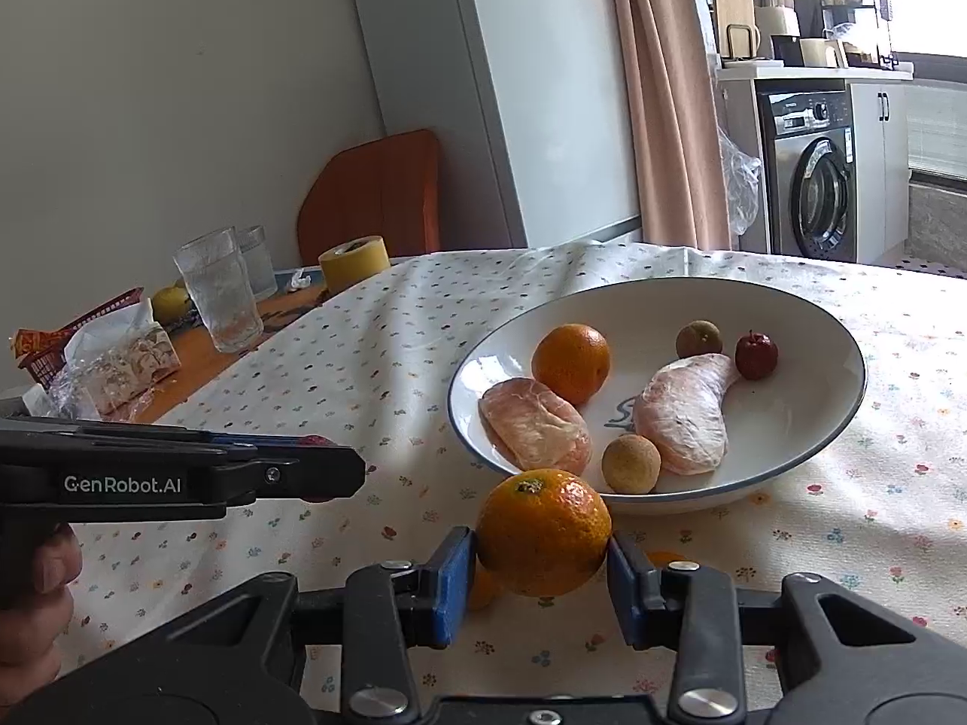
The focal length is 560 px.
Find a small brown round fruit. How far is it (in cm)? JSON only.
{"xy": [630, 461], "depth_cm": 23.0}
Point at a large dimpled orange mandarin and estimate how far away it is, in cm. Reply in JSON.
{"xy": [542, 525], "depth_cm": 12.3}
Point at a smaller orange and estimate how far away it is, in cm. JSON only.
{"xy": [571, 359], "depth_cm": 29.2}
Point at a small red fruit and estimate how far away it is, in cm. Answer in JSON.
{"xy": [755, 348], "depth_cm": 28.7}
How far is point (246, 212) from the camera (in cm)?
119.8
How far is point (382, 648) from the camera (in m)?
0.068
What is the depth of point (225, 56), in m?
1.012
